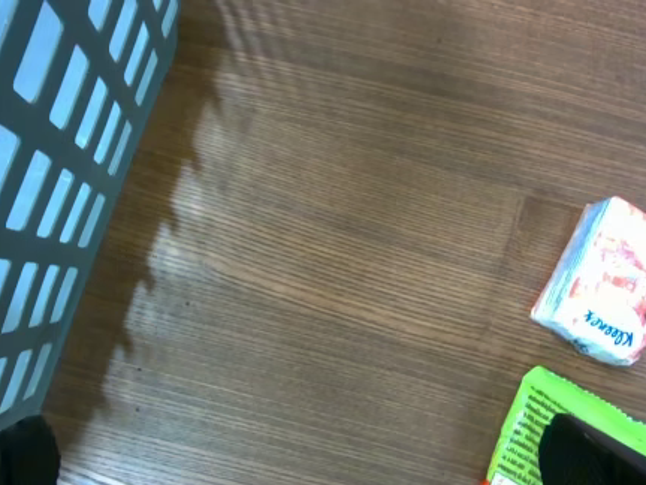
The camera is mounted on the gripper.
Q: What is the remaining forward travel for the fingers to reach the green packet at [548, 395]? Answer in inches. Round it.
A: 5 inches.
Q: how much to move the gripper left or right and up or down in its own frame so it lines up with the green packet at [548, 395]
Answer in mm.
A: Right by 130 millimeters; down by 99 millimeters.
